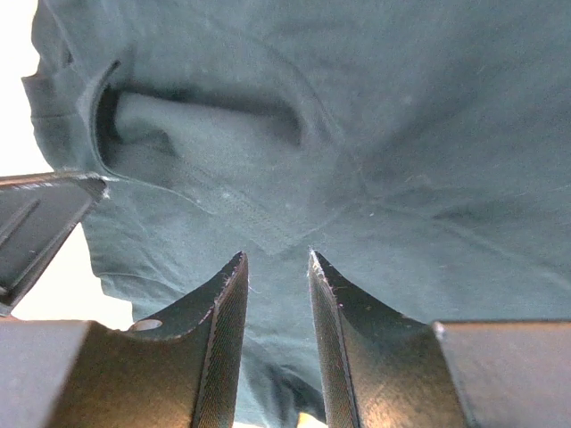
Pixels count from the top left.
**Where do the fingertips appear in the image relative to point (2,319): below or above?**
Above

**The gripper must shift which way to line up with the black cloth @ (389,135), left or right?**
Right

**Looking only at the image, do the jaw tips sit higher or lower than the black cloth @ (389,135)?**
Lower

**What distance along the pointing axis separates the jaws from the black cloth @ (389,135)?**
About 4.7 centimetres

